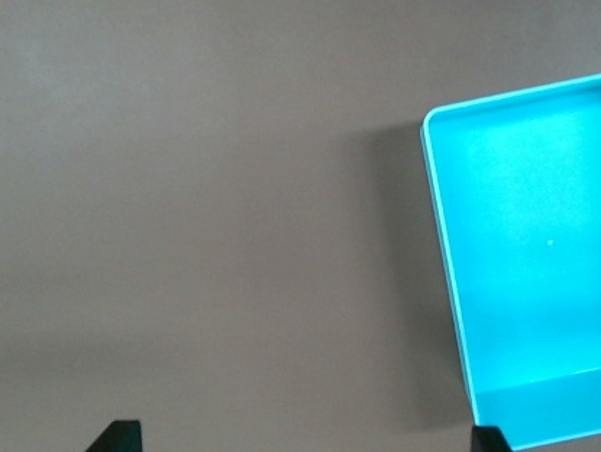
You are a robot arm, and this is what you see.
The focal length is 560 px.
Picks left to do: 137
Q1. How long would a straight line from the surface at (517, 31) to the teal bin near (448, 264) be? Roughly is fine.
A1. approximately 0.24m

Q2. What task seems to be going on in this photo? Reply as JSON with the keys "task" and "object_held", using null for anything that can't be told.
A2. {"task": null, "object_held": null}

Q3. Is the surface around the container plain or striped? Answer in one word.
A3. Plain

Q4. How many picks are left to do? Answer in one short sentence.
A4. There are 137 picks left to do.

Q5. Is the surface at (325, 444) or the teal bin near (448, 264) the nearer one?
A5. the teal bin near (448, 264)

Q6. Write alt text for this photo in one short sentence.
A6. A bright blue plastic tray sits partly in view on a plain grey-brown surface, with dark gripper tips at the bottom edge.

